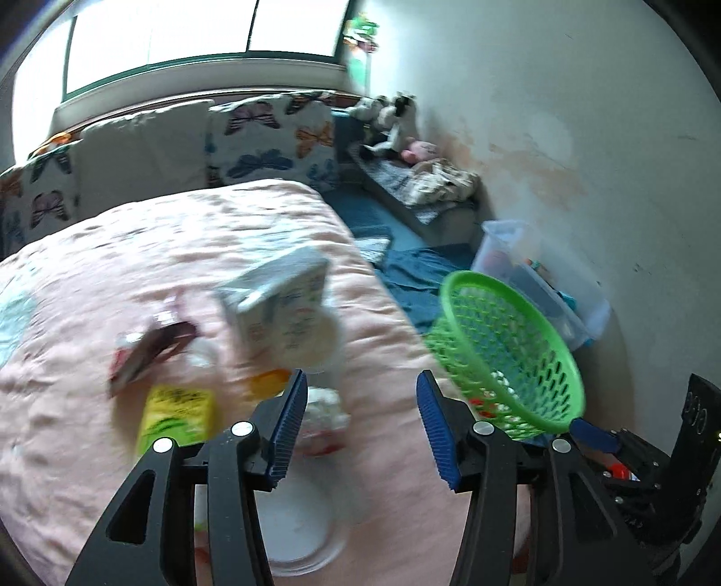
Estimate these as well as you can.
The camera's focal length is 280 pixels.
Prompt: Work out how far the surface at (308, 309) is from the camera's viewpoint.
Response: Roughly 25.1 cm

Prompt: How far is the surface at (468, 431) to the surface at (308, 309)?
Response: Roughly 19.6 cm

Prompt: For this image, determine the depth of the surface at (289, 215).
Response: Roughly 42.3 cm

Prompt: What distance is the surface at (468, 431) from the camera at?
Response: Roughly 7.6 cm

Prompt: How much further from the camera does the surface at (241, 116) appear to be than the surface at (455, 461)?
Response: Roughly 74.7 cm

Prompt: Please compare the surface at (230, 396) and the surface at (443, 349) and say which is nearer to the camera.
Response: The surface at (230, 396)

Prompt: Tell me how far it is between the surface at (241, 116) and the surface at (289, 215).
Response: Roughly 78.1 cm

